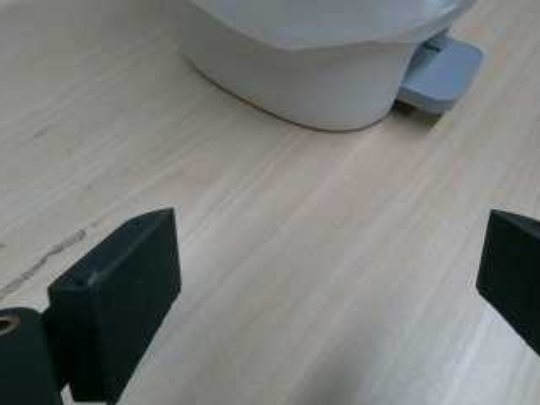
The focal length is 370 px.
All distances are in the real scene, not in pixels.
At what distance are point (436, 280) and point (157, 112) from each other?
194mm

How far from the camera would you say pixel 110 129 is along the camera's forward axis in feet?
0.768

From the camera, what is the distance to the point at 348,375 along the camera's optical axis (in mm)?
153

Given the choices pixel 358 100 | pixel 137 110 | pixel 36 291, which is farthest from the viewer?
pixel 137 110

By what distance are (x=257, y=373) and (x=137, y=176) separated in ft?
0.412

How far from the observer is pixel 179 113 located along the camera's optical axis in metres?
0.242

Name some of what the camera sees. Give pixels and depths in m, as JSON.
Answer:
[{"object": "grey foot pedal", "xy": [444, 75], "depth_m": 0.220}]

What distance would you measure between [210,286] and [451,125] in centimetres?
18.5

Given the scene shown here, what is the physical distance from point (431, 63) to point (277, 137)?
0.110 metres

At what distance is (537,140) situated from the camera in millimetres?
228

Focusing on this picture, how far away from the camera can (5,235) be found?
193mm

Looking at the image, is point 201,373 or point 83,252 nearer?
point 201,373

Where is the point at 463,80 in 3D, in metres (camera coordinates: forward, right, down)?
(0.217, 0.120, -0.076)

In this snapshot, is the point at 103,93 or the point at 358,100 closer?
the point at 358,100

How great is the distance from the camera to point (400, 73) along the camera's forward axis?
0.660 ft

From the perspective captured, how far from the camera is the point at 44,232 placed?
0.635ft

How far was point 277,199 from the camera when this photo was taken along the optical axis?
20.4 centimetres

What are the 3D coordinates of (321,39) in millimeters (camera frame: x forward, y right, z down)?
(163, 23, -73)
